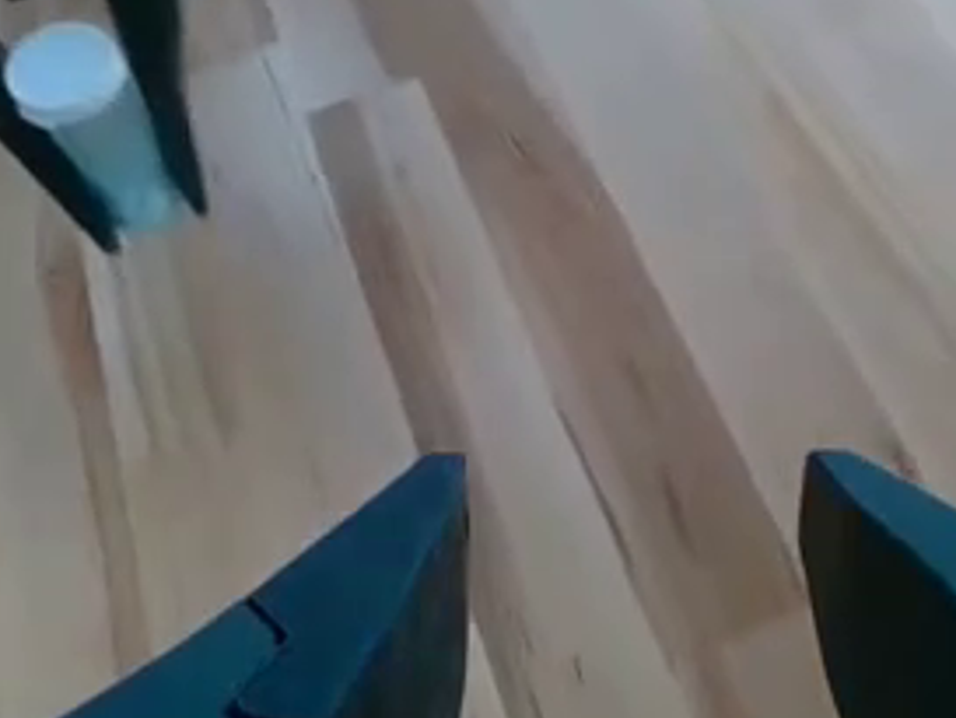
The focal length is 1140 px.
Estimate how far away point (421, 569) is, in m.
0.08
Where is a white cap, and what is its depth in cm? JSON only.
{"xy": [61, 68], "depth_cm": 27.3}
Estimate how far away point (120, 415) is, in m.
0.36
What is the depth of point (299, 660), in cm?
6.5
